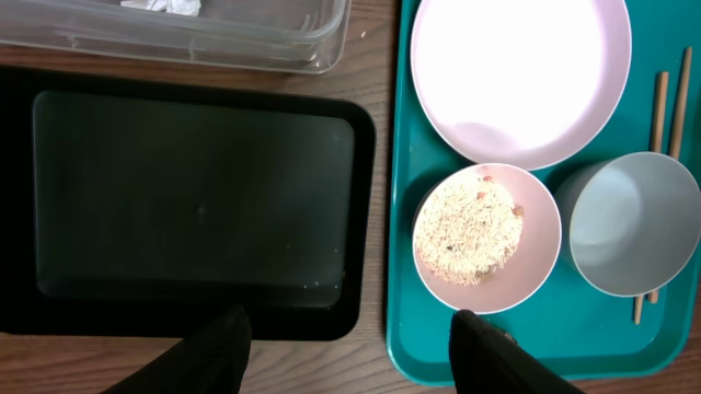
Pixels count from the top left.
Could you estimate how far the small white cup at pixel (629, 198) is from the fingertips of the gripper in m?
0.349 metres
To center the teal tray at pixel (571, 326) on the gripper's axis, what sideways and vertical motion is required in m?
right: 0.217 metres, then down: 0.195 metres
Give the lateral move that would center the gripper on the black tray at pixel (129, 149). Measure in m.
left: 0.175 metres
How far in front of the end effector tip, along its axis, is the black tray at pixel (129, 149) in m?
0.196 metres
What advance is still needed to bring the fingertips level with the teal tray at pixel (571, 326) in m?
0.186 metres
